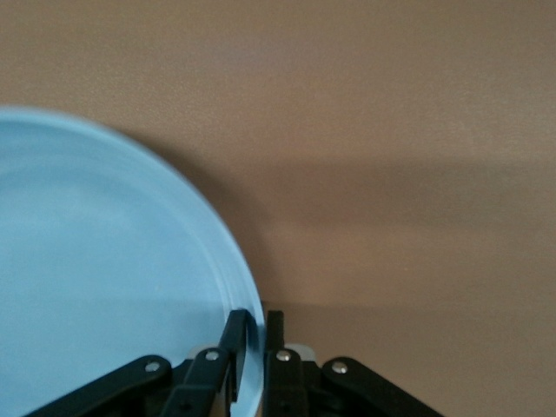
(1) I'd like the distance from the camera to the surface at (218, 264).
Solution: 15.6 cm
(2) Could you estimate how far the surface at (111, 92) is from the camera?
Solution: 14.7 cm
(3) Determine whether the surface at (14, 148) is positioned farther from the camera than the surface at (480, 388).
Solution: nope
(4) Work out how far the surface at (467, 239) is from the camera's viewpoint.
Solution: 15.7 cm
